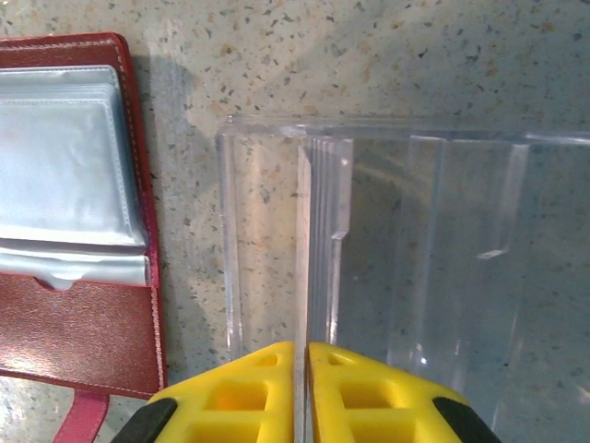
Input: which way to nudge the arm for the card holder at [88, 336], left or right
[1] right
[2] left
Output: 2
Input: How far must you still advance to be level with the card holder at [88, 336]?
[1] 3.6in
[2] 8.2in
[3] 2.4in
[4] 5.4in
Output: 3
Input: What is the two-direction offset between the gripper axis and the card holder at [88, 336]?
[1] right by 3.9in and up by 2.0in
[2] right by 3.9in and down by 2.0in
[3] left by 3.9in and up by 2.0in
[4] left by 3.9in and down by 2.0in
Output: 4
